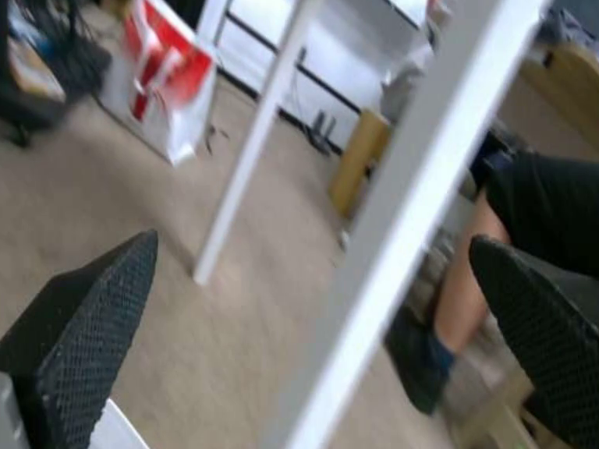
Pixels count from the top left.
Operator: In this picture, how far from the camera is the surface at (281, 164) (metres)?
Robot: 1.98 m
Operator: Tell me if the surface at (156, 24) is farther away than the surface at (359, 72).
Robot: No
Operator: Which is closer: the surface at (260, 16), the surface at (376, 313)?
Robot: The surface at (376, 313)
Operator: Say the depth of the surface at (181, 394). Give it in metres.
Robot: 0.59 m
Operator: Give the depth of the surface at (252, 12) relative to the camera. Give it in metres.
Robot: 2.74 m
